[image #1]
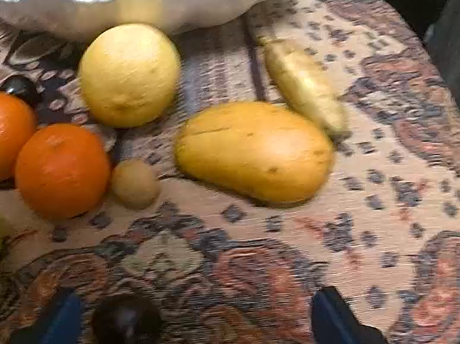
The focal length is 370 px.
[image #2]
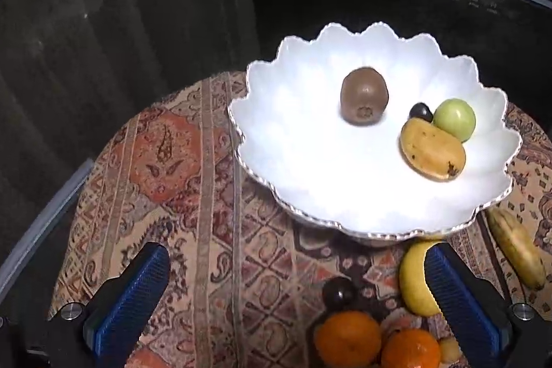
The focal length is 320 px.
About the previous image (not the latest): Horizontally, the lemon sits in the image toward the left.
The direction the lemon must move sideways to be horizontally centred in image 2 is left.
